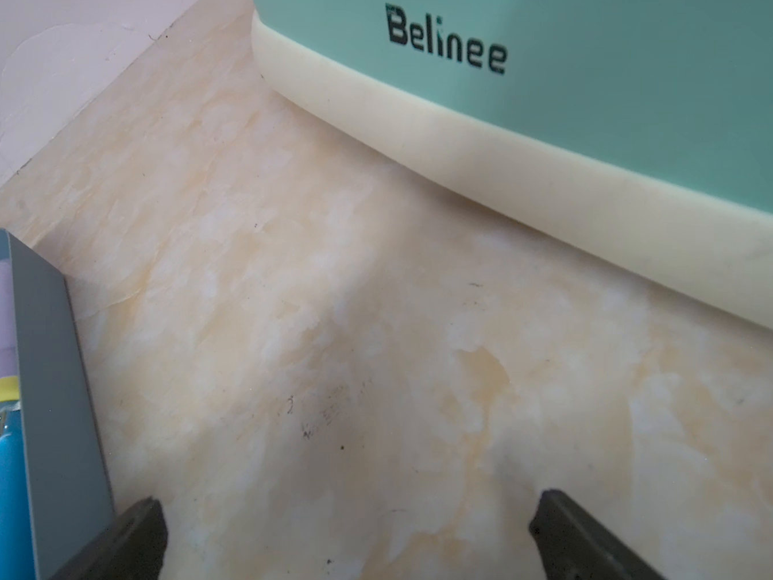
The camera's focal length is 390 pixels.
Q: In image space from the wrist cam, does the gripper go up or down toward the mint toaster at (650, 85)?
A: up
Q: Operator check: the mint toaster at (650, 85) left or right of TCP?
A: right
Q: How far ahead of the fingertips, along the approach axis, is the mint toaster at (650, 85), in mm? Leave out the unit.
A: 37
